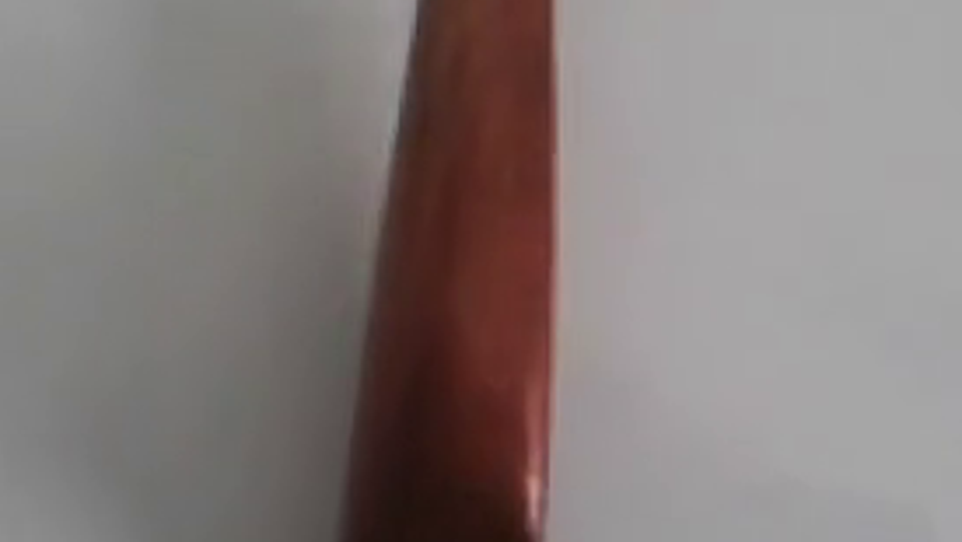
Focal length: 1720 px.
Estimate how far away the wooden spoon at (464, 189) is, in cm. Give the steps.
Physical span ≈ 1.2 cm
Edges: (390, 182), (557, 199)
Span in pixels = sqrt((557 - 390)^2 + (199 - 182)^2) = 168 px
Distance = focal length * physical span / span in pixels = 1720 * 1.2 / 168 = 12.3 cm
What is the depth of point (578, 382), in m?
0.14
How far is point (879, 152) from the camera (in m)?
0.14
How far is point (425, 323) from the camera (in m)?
0.12
